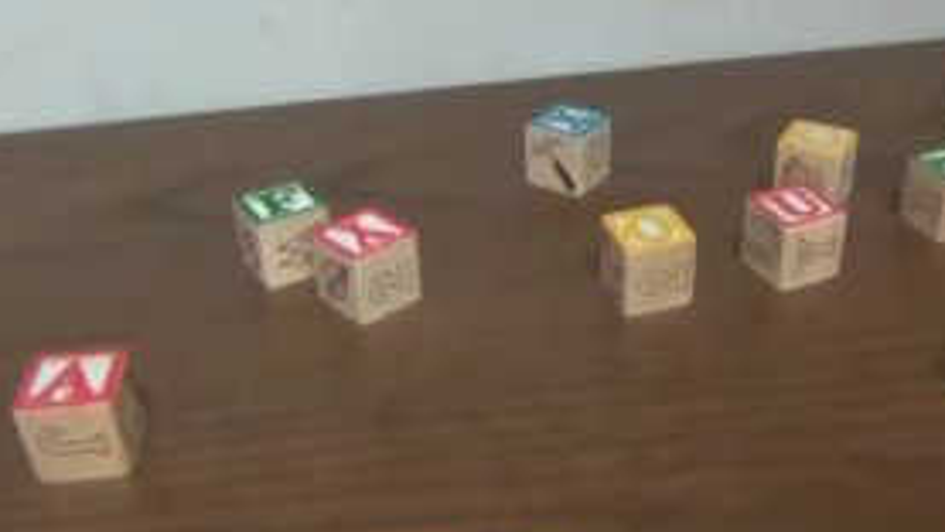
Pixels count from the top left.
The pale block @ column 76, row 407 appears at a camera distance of 13 inches.
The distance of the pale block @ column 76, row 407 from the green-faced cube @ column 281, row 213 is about 5 inches.
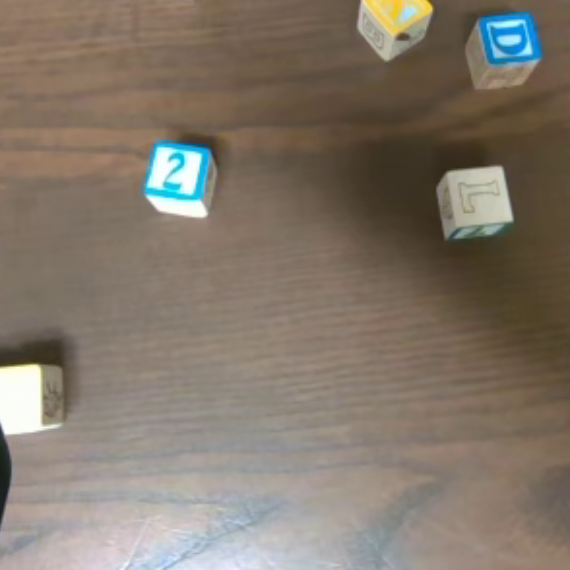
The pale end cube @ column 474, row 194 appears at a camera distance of 13 inches.
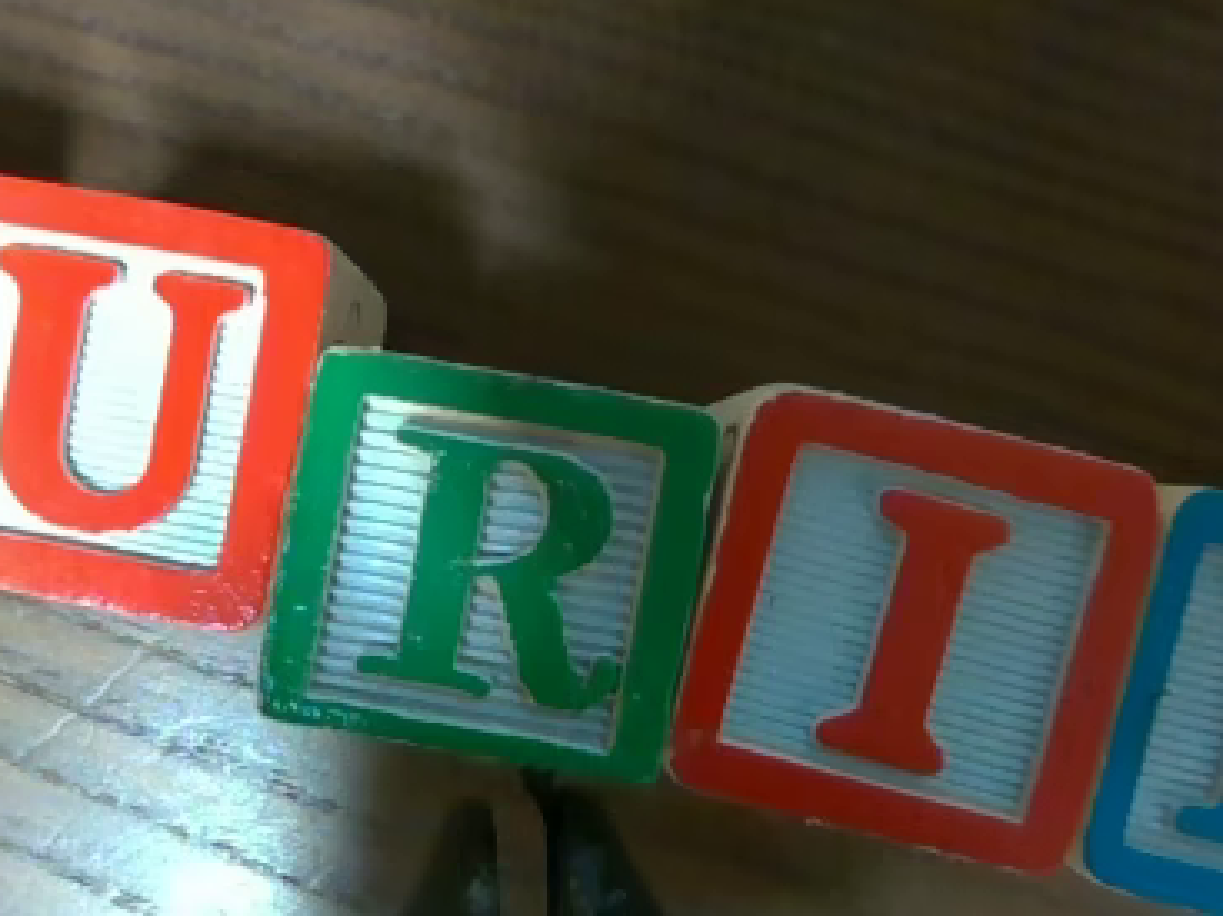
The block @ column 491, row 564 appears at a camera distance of 3 inches.
